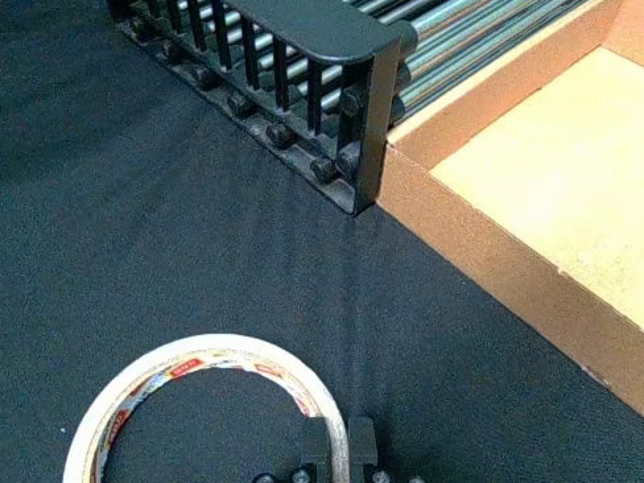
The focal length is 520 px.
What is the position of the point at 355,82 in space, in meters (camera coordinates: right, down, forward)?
(0.012, -0.057, 0.191)

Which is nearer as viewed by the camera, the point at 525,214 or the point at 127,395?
the point at 127,395

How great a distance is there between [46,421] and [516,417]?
17.0 centimetres

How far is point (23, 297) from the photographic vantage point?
0.705 ft

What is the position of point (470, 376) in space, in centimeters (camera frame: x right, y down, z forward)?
(5.6, 5.1, 19.4)

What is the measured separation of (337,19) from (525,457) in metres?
0.165

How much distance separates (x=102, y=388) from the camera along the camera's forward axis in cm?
19.1

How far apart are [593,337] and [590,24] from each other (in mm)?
195

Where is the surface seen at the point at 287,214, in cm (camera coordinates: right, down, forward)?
(-1.6, -1.2, 24.3)

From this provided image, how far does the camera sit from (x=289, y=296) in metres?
0.216

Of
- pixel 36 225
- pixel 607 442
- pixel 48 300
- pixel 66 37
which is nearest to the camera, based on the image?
pixel 607 442

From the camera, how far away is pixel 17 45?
0.327 metres

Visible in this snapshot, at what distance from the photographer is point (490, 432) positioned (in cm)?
18.1

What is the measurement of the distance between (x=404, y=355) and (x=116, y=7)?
0.939ft

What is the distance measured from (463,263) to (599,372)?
0.066 m

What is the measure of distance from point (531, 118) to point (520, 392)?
158 mm

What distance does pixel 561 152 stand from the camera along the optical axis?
26.6 cm

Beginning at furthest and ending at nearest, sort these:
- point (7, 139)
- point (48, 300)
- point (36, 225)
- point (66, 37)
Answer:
point (66, 37)
point (7, 139)
point (36, 225)
point (48, 300)

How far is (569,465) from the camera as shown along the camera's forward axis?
174 mm

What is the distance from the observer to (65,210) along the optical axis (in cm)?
24.4

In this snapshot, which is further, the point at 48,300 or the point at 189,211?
the point at 189,211

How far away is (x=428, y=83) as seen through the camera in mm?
226

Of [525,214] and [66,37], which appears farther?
[66,37]
